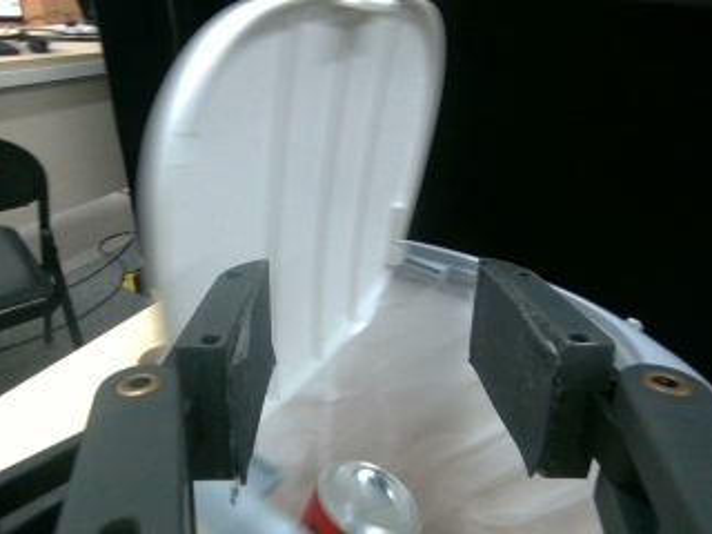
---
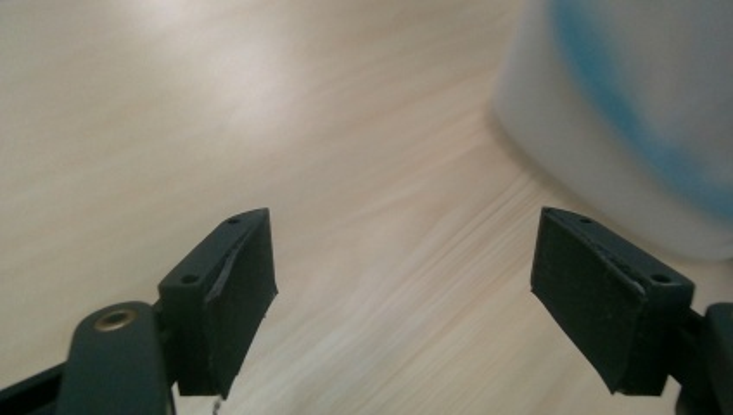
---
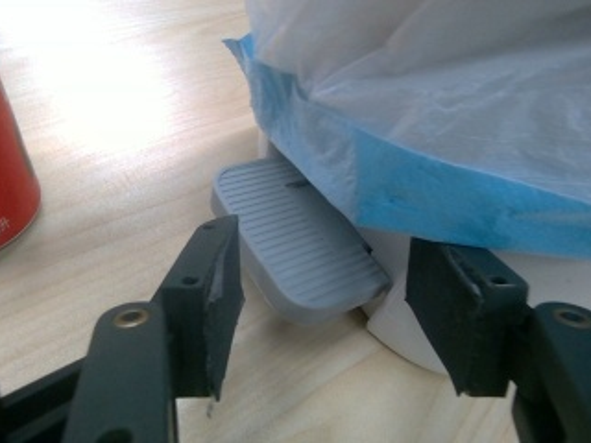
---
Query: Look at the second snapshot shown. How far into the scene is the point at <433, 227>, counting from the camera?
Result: The depth is 0.20 metres.
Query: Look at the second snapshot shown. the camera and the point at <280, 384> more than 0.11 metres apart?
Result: Yes
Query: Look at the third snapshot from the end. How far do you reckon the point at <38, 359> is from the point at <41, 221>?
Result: Close to 0.59 metres.
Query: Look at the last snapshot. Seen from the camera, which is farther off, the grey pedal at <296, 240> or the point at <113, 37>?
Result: The point at <113, 37> sits farther back.
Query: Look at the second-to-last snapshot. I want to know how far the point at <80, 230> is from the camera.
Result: Looks like 0.18 metres.
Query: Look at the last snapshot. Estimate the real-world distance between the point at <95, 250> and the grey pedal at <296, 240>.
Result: Estimated: 0.08 metres.
